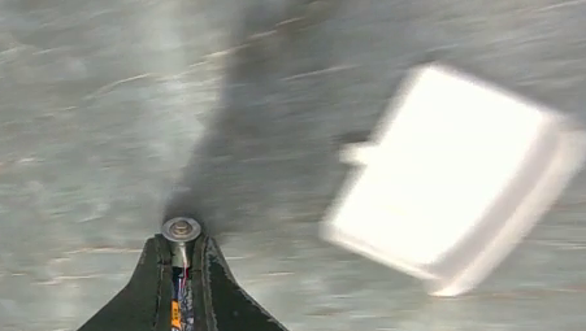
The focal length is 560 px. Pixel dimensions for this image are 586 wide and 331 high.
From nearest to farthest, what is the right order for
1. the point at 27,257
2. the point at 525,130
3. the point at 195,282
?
the point at 195,282
the point at 525,130
the point at 27,257

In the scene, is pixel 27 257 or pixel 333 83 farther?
pixel 27 257

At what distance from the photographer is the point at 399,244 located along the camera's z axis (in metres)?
0.146

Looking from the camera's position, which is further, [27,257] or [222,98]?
[27,257]

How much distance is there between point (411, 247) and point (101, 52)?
89mm

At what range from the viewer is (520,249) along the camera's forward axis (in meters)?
0.145

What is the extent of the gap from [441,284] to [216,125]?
2.80 inches

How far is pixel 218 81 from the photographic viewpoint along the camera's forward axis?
0.425ft

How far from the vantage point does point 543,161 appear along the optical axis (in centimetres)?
13.2

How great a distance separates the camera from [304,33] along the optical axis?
123 mm

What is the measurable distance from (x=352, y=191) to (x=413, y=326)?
4.7cm

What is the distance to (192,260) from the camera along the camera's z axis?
0.124 m

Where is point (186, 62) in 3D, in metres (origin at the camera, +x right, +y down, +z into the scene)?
(-0.025, -0.024, 0.128)

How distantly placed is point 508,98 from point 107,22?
0.088 meters

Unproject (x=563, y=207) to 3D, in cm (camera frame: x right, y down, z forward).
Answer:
(6.0, 1.0, 13.9)

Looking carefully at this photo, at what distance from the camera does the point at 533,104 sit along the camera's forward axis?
127 millimetres

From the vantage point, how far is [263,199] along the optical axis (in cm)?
14.4

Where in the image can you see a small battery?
(181,308)
